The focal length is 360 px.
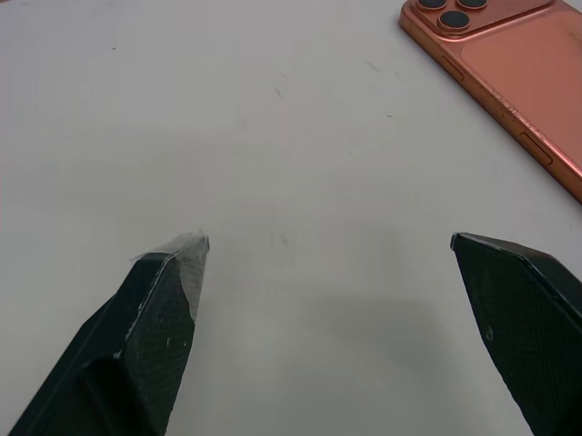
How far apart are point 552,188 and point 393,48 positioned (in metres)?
0.099

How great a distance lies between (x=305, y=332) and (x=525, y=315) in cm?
6.0

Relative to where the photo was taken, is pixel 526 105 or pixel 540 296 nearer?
pixel 540 296

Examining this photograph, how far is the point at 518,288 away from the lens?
71mm

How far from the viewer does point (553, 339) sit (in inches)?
2.47

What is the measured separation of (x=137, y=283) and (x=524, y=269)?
0.244 ft

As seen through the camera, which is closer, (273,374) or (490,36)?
(273,374)

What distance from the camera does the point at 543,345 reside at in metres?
0.065

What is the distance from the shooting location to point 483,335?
0.085 meters

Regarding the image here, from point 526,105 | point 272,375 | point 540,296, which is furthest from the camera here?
point 526,105

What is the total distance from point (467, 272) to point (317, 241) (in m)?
0.050

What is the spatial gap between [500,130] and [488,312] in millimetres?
100

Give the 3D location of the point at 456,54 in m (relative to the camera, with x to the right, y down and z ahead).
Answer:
(0.077, -0.077, 0.165)

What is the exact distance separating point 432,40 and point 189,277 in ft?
0.529

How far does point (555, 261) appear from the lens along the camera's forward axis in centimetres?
6.9

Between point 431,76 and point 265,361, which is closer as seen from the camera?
point 265,361

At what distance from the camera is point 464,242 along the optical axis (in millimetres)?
94

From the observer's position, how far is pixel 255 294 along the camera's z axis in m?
0.117

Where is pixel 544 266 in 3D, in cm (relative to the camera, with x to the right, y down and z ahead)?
(4.9, 0.9, 6.8)

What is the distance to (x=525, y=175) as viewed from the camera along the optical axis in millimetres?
138

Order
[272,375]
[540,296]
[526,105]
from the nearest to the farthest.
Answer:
[540,296], [272,375], [526,105]

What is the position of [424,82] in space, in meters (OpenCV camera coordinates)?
(0.063, -0.065, 0.167)

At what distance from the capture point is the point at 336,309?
0.370ft
